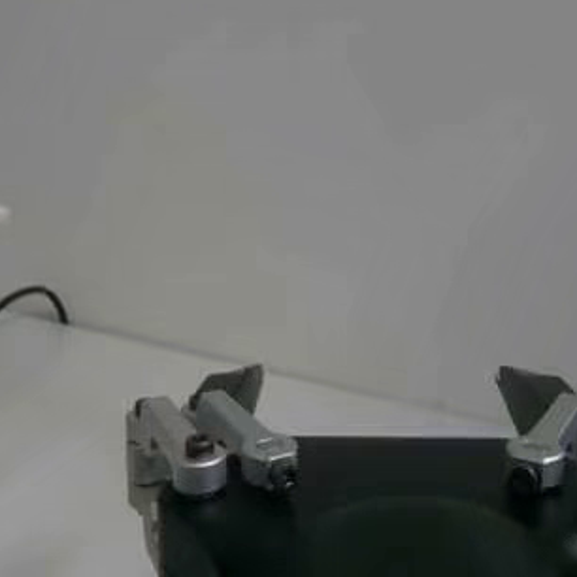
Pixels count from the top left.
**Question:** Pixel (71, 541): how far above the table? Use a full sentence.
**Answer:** Pixel (71, 541) is 0.0 cm above the table.

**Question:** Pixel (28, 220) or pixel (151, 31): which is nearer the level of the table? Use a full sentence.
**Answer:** The one that's lower is pixel (28, 220).

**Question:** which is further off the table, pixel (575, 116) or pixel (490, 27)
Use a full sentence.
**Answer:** Of pixel (575, 116) and pixel (490, 27), pixel (490, 27) is higher.

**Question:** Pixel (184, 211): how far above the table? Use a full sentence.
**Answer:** Relative to the table, the height of pixel (184, 211) is 13.8 cm.

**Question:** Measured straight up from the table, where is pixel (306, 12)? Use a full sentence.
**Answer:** Pixel (306, 12) is 32.7 cm above the table.

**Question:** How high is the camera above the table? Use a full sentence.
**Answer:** The camera is 26.9 cm above the table.

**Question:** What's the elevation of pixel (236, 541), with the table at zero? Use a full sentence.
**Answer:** Relative to the table, the height of pixel (236, 541) is 19.2 cm.

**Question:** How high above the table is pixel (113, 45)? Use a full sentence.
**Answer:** Relative to the table, the height of pixel (113, 45) is 27.8 cm.

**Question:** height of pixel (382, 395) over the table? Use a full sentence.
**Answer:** Pixel (382, 395) is 0.0 cm above the table.

